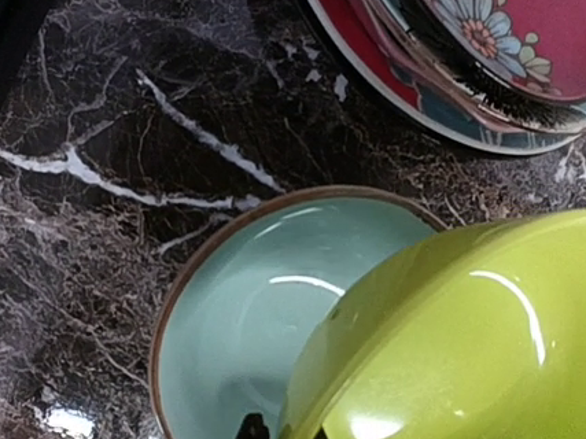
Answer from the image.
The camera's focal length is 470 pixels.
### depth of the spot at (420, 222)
roughly 149 mm

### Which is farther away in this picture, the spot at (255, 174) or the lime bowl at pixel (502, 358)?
the spot at (255, 174)

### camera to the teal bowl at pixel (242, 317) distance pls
roughly 149 mm

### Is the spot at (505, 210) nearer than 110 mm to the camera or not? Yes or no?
no

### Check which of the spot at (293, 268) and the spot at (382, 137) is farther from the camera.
the spot at (382, 137)

